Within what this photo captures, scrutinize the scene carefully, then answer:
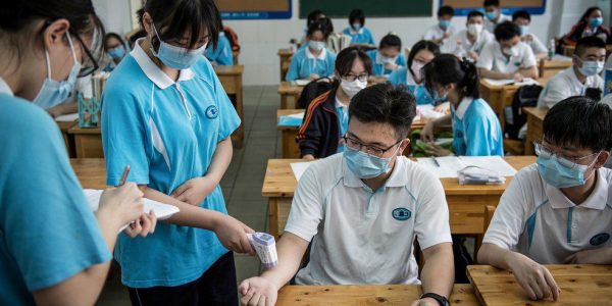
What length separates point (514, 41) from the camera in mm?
5711

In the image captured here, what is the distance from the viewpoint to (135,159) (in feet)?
4.65

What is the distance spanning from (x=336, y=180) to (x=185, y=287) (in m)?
0.56

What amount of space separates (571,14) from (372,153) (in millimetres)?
8598

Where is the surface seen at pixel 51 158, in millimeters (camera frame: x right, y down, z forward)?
(-344, 8, 733)

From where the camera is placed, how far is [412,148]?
3.34 meters

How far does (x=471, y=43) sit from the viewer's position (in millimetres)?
7340

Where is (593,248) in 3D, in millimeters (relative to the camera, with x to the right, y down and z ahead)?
(902, 300, 1706)

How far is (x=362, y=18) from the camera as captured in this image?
7676 mm

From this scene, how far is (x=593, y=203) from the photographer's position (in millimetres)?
1656

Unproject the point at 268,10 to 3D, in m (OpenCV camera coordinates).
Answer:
(-0.61, -2.31, 8.84)

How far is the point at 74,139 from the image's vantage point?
11.7 ft

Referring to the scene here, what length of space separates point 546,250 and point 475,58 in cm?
516

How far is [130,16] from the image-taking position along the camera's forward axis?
279 inches

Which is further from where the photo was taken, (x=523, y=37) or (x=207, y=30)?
(x=523, y=37)

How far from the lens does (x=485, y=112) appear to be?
2805 millimetres

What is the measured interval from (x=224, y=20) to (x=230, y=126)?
7.61m

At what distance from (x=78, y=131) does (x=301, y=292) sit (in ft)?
8.33

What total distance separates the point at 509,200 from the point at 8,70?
4.72 feet

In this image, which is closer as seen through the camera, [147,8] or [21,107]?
[21,107]

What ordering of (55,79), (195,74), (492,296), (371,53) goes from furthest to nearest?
1. (371,53)
2. (195,74)
3. (492,296)
4. (55,79)

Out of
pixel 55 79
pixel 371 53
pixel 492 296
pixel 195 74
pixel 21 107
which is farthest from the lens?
pixel 371 53

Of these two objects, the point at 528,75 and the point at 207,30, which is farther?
the point at 528,75
